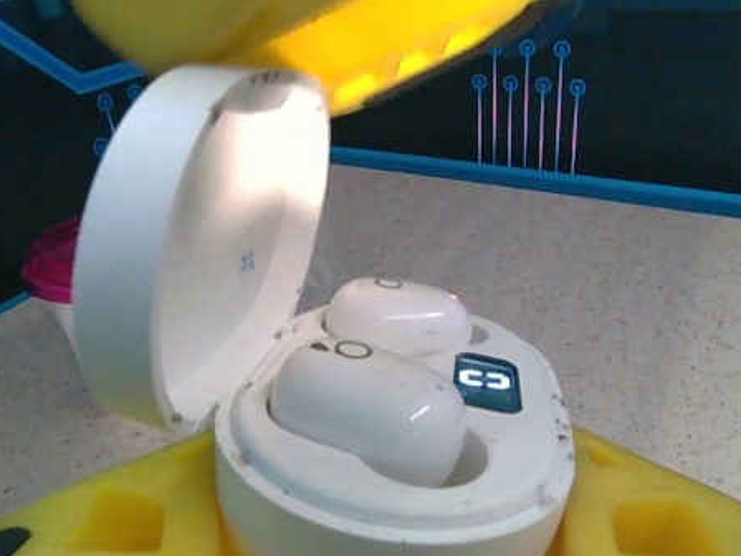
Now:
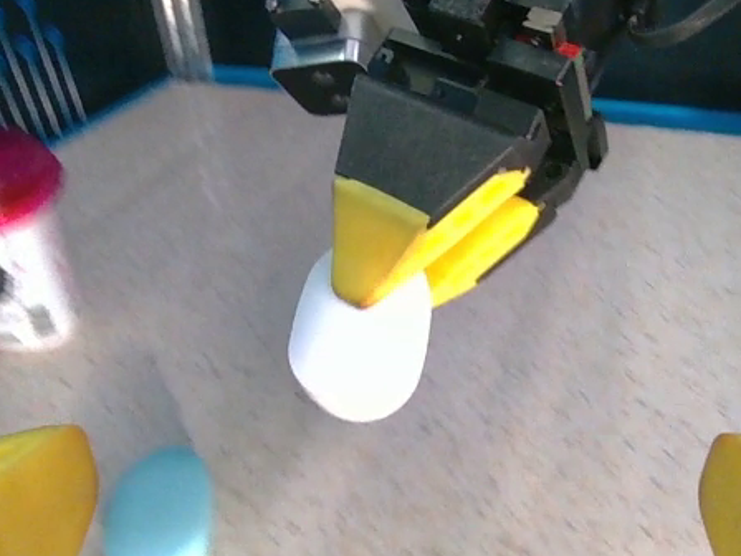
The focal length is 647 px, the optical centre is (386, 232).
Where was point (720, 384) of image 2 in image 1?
out of view
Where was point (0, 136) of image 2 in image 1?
hidden
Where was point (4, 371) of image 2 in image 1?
[122, 431]
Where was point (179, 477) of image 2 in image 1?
out of view
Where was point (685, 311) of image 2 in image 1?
out of view
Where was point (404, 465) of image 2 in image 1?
out of view
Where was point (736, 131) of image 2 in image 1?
out of view
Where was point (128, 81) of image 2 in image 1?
hidden
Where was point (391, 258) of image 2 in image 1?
hidden
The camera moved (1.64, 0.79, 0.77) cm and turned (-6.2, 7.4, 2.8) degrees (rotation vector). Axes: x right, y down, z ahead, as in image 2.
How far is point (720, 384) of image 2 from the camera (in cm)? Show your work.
In image 1: out of view, so can't triangulate
Depth by eye ~ 32.9 cm
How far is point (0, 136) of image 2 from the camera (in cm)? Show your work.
In image 1: hidden, so can't triangulate
Depth by eye ~ 36.9 cm
